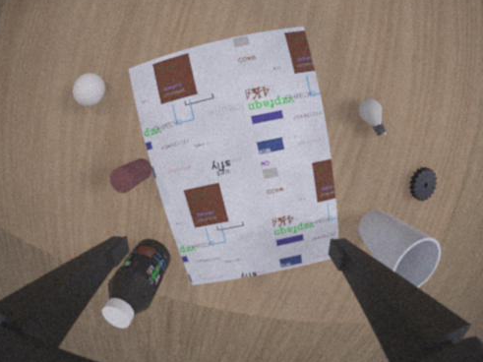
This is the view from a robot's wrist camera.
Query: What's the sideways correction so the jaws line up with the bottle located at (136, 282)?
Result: Left: 10.0 cm
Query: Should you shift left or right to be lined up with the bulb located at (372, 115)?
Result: Right
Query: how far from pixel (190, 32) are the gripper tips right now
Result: 24.2 cm
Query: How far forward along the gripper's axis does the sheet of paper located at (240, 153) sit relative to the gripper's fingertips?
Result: 16.9 cm
